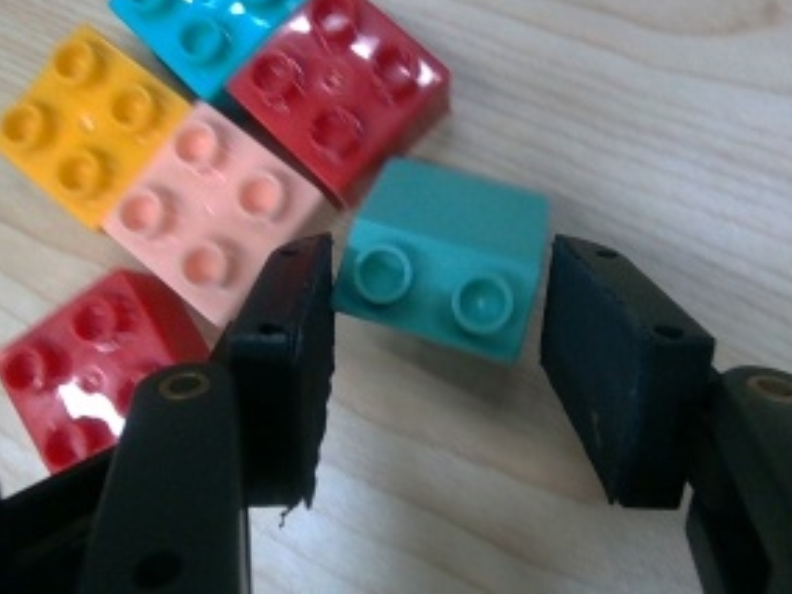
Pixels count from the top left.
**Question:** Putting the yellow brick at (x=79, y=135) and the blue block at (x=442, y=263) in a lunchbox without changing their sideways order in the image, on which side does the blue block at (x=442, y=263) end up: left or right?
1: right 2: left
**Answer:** 1

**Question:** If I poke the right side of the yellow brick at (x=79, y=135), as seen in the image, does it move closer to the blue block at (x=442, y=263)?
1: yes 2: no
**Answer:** 2

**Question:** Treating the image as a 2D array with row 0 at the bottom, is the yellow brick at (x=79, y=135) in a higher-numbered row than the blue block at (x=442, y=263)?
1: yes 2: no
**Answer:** 1

